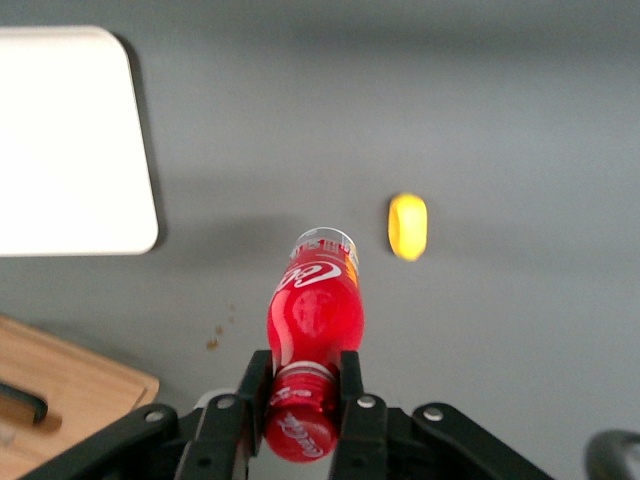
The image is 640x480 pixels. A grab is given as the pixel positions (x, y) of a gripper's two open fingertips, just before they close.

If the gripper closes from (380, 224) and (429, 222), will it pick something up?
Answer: Yes

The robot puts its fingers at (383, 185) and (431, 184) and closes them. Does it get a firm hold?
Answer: No

